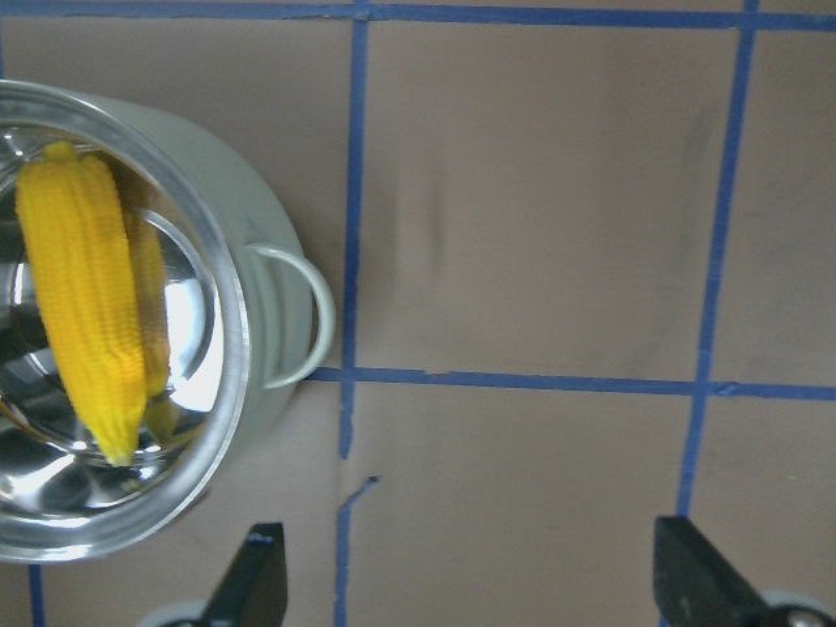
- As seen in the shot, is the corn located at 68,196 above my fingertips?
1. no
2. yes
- 2.
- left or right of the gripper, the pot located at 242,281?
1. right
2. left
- 2.
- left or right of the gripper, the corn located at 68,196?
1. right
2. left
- 2.
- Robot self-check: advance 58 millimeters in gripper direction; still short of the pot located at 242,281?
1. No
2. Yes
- 2.
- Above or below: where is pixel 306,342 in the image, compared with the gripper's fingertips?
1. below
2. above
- 2.
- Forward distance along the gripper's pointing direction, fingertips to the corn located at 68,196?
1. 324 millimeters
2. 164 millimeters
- 2.
